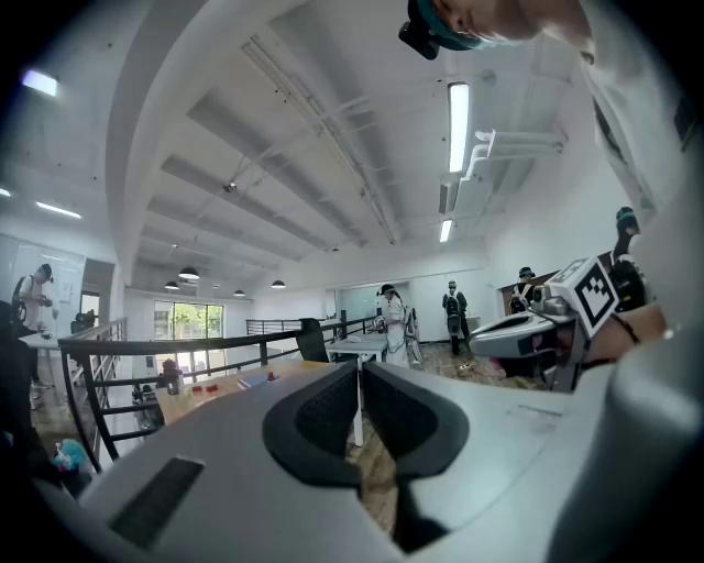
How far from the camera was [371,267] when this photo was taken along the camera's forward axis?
228.36 inches

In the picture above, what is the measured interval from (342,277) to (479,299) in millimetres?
4618

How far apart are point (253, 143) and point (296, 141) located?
709mm

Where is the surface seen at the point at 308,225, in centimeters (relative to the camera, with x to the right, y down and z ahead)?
(-138.3, -164.3, 481.5)

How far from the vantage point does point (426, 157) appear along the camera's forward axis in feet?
7.33

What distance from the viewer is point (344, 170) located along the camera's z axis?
7.924ft

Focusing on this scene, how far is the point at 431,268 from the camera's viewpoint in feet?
16.51

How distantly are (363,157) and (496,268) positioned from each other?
14.834ft

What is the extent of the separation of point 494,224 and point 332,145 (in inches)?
178.91

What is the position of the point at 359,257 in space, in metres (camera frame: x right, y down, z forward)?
(0.184, -0.808, 6.012)

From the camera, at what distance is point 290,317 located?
6.58 metres

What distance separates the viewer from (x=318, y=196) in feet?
11.21

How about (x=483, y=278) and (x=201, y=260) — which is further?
(x=201, y=260)

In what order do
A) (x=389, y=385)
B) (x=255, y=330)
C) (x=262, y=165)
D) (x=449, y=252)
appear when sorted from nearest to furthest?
(x=389, y=385) < (x=262, y=165) < (x=449, y=252) < (x=255, y=330)

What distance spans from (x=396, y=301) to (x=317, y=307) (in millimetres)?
4409

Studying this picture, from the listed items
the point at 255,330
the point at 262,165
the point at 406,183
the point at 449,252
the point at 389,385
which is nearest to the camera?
the point at 389,385

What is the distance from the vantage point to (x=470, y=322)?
4.18 m

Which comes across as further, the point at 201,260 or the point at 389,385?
the point at 201,260

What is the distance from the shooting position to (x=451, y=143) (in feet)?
4.65

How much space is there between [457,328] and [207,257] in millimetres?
8512

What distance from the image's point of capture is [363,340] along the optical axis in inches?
99.90

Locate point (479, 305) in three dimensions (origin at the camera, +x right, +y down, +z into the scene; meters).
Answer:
(3.757, 0.762, 4.289)
